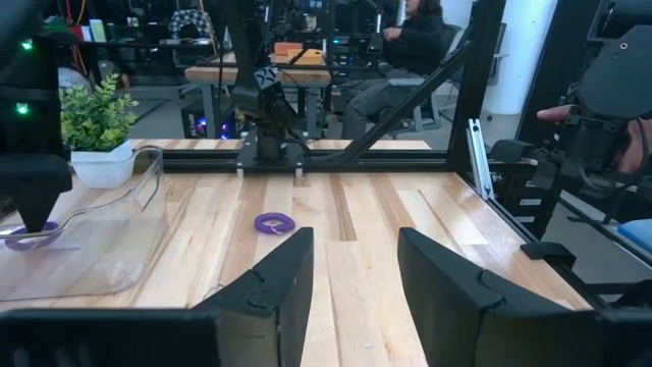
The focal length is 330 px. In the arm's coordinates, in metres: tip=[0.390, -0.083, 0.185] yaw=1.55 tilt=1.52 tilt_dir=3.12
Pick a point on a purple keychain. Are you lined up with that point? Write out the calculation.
Purple keychain: pixel (272, 223)
Where the gripper would land if lowered vertically: below the picture
Gap right in the picture ≈ -0.091 m
Gap up in the picture ≈ 0.316 m
Picture right, in the arm's axes = (cos(yaw), sin(yaw)) = (cos(1.55), sin(1.55)) = (0.021, 1.000)
Picture up, in the arm's axes = (-sin(yaw), cos(yaw)) = (-1.000, 0.021)
Move = gap right × picture right + gap up × picture up = -0.091 × (0.021, 1.000) + 0.316 × (-1.000, 0.021) = (-0.318, -0.084) m
Goal = tip + move = (0.390, -0.083) + (-0.318, -0.084) = (0.072, -0.167) m
Distance to move = √((-0.318)² + (-0.084)²) = 0.329 m
Lined up (within 0.02 m)? 0.329 ≥ 0.02, so no
